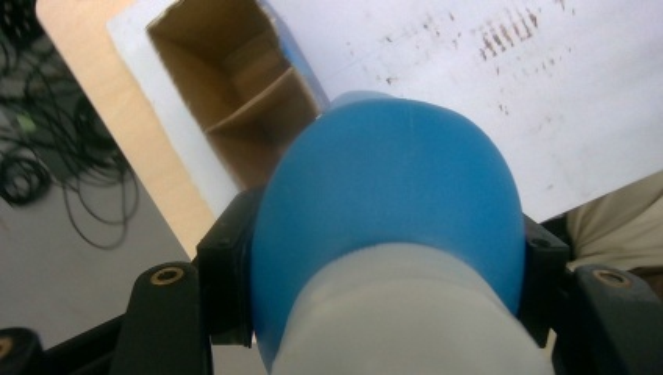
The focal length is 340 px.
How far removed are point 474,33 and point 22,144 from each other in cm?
153.6

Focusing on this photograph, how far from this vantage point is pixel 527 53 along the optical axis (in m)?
0.409

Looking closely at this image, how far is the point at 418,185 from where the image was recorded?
74 millimetres

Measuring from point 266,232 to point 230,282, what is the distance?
0.55 inches

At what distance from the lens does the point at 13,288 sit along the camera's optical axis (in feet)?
4.564

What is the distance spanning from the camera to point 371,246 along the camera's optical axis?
0.228 ft

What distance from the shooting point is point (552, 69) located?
41.0 centimetres

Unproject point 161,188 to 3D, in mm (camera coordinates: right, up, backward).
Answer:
(-259, 0, -513)

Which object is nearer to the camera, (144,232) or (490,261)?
(490,261)

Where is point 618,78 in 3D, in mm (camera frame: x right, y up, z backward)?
(344, 131, -405)

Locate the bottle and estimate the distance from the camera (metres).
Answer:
(390, 211), 0.072 metres

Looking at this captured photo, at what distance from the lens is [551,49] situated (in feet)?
1.330

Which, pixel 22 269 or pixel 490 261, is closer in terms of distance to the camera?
pixel 490 261

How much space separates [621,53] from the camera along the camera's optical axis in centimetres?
39.9

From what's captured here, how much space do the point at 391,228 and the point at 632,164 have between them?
51.3 centimetres

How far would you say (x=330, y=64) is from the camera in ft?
1.424

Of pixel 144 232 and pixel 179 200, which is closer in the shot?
pixel 179 200

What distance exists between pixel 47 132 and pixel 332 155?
5.016 feet
